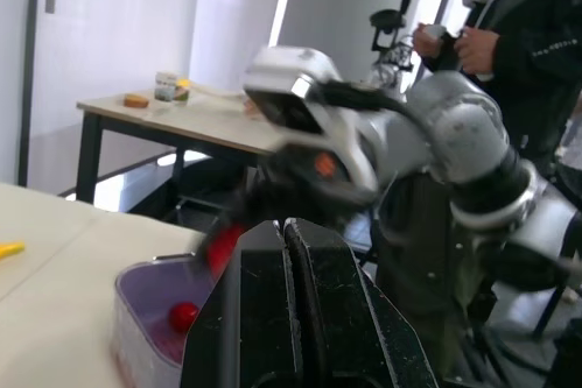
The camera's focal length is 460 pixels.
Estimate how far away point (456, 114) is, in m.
0.303
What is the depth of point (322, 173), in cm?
23.3
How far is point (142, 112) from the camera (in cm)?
135.0
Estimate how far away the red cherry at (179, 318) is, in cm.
40.1
